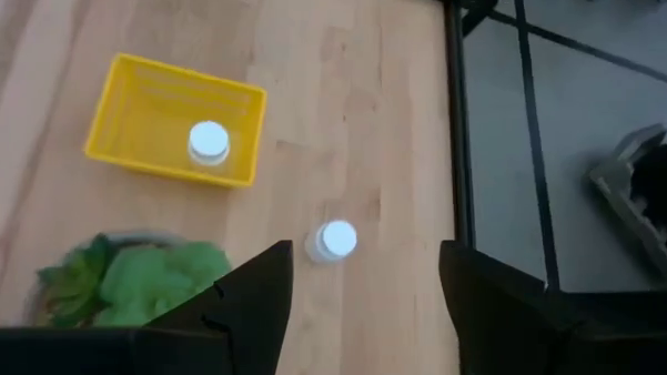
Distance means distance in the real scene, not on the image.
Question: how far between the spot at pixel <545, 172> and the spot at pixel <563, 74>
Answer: 66.0cm

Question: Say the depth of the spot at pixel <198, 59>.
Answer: 43.8cm

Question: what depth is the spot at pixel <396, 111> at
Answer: 51.6cm

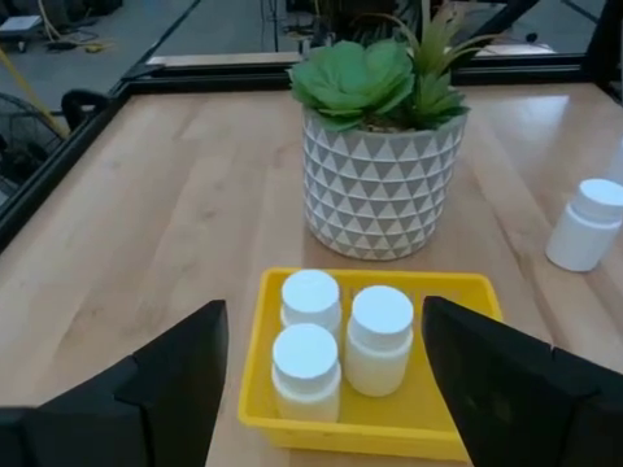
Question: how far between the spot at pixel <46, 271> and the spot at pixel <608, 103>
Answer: 73.2cm

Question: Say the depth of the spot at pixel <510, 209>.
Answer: 43.3cm

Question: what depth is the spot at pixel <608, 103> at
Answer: 61.0cm

